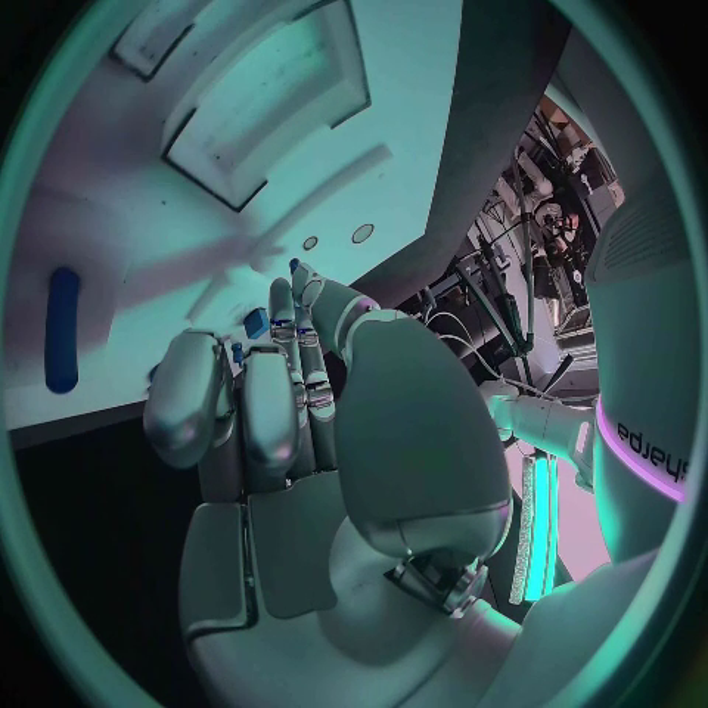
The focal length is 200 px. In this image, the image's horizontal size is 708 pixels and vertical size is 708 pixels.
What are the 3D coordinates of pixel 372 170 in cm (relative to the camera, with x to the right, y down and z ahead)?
(1.6, -9.5, 10.8)

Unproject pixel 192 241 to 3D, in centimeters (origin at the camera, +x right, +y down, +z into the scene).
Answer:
(-8.6, -5.0, 8.3)

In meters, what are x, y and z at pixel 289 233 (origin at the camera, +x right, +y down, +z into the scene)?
(-0.039, -0.063, 0.119)

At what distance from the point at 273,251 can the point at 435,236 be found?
0.262 metres

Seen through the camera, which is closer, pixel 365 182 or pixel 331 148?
pixel 331 148

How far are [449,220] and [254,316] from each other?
0.280 m

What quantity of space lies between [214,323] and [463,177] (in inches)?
10.94

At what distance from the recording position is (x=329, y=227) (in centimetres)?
13.6

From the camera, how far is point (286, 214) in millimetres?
110

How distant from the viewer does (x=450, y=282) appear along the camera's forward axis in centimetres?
121.6

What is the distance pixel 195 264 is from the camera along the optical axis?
97mm

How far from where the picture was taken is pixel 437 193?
0.173m

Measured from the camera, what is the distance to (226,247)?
4.07 inches

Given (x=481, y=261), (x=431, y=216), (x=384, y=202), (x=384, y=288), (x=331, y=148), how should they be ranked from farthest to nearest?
1. (x=481, y=261)
2. (x=384, y=288)
3. (x=431, y=216)
4. (x=384, y=202)
5. (x=331, y=148)

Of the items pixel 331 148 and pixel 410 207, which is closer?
pixel 331 148

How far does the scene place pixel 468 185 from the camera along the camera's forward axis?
0.591 ft

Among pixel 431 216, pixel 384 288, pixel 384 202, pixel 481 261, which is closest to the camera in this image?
pixel 384 202

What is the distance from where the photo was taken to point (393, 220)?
17.7cm

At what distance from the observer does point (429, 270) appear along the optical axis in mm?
452

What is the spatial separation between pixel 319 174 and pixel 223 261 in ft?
0.250

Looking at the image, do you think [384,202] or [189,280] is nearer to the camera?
[189,280]

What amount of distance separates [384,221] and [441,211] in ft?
0.349

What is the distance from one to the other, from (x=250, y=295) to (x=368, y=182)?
117 millimetres
